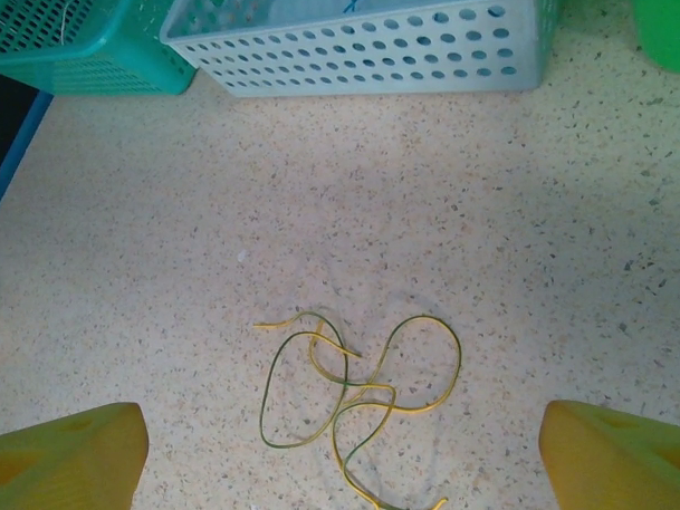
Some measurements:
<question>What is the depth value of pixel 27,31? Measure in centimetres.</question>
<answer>It's 57.1 centimetres away.</answer>
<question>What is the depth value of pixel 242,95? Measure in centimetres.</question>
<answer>It's 39.8 centimetres away.</answer>
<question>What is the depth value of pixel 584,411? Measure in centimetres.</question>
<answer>It's 8.2 centimetres away.</answer>
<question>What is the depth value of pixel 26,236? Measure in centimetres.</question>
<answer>It's 51.3 centimetres away.</answer>
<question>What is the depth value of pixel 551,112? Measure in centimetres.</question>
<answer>It's 26.6 centimetres away.</answer>
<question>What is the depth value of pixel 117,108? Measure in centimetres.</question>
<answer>It's 51.4 centimetres away.</answer>
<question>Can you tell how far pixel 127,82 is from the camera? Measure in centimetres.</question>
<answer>That's 44.6 centimetres.</answer>
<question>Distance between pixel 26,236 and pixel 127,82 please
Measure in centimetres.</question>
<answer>Close to 23.0 centimetres.</answer>
